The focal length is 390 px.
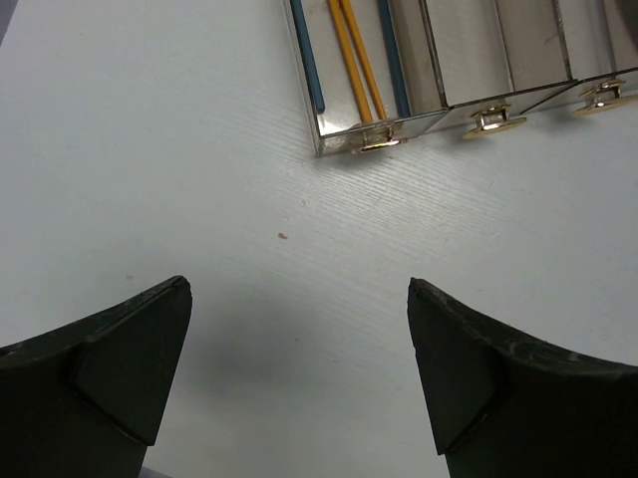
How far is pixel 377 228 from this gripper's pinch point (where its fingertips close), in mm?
163

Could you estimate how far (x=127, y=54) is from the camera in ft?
0.969

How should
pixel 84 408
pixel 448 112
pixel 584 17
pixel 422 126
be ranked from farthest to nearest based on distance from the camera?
1. pixel 584 17
2. pixel 422 126
3. pixel 448 112
4. pixel 84 408

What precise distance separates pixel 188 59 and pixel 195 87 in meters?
0.022

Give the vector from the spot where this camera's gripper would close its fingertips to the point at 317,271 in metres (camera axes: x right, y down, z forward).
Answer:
(0.010, 0.005, 0.151)

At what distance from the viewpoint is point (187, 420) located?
0.304 meters

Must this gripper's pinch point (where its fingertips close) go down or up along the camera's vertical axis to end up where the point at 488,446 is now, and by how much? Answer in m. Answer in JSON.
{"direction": "down", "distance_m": 0.026}

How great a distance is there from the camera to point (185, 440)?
0.998 feet

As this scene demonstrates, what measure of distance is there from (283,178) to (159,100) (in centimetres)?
11.2

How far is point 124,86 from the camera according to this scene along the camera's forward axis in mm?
296

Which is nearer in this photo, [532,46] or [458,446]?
[458,446]

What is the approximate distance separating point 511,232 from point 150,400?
281 mm

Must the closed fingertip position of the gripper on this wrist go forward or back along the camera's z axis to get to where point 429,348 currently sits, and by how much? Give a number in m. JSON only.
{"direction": "back", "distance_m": 0.029}

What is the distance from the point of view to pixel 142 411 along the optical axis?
10.8 centimetres

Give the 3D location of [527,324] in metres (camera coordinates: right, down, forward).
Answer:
(0.169, 0.064, 0.303)

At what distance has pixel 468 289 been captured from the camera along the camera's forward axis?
0.302 meters

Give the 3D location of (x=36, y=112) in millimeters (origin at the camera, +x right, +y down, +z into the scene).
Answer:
(-211, -100, 296)

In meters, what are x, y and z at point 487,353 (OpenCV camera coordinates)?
(0.036, 0.023, 0.080)

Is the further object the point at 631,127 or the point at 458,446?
the point at 631,127

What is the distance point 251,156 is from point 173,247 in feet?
0.300

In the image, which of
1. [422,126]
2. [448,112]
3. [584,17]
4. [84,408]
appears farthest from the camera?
[584,17]

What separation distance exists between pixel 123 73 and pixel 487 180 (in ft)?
0.956

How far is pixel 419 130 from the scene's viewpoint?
0.275 metres

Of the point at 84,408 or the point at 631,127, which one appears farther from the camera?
the point at 631,127

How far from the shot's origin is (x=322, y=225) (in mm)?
300

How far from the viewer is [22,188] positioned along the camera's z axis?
29.8cm

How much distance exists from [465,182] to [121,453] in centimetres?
28.0
